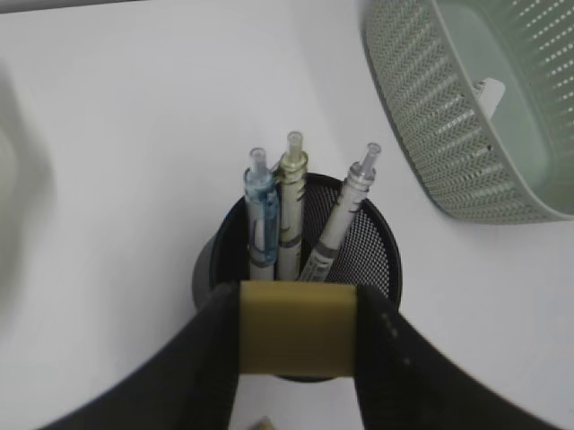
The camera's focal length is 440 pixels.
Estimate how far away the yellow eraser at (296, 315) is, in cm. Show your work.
True size: about 2.3 cm
Edge pixels: (295, 375), (298, 281)
Size in pixels = sqrt((298 - 295)^2 + (375 - 281)^2) = 94 px
Depth = focal length * true size / size in pixels = 440 * 2.3 / 94 = 10.8 cm
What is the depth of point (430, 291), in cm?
30.6
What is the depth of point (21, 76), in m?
0.264
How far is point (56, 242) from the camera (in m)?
0.248
